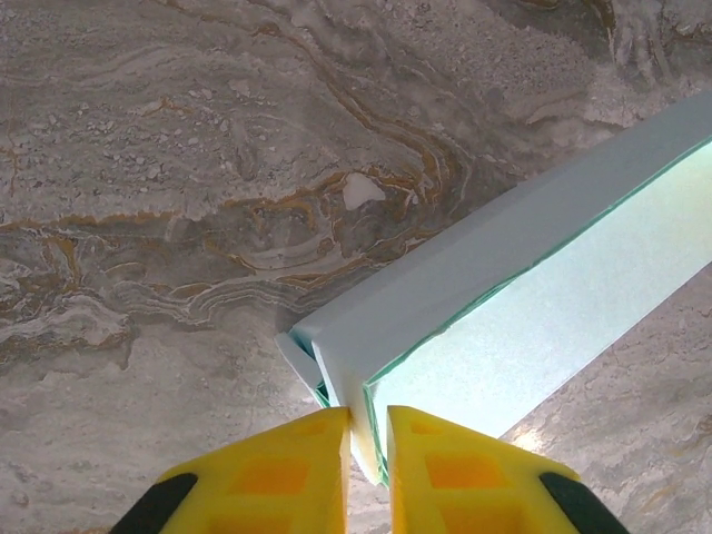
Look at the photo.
[request] How far back from the lens is the spot at pixel x=505, y=350?
A: 4.7 inches B: 7.9 inches
[reply] A
[request] At what distance from the camera does the spot at pixel x=136, y=156 appear?
A: 7.6 inches B: 16.0 inches C: 1.8 inches D: 3.7 inches
[reply] A
[request] Guess how far the spot at pixel x=47, y=194 is from the lens.
A: 7.2 inches B: 15.4 inches
[reply] A
[request] How far is the spot at pixel x=423, y=122 away from the spot at pixel x=412, y=251?
A: 3.9 inches B: 1.9 inches C: 5.5 inches D: 2.8 inches
[reply] D
[request] Which has the larger depth value, the spot at pixel x=125, y=159 or the spot at pixel x=423, y=122?
A: the spot at pixel x=125, y=159 B: the spot at pixel x=423, y=122
[reply] B
[request] Q: distance between the spot at pixel x=136, y=156 and the spot at pixel x=480, y=122?
A: 3.4 inches B: 6.9 inches C: 1.7 inches
[reply] B
[request] From the camera, how far is the spot at pixel x=480, y=122?
A: 9.5 inches B: 3.7 inches C: 5.9 inches D: 2.3 inches
[reply] A
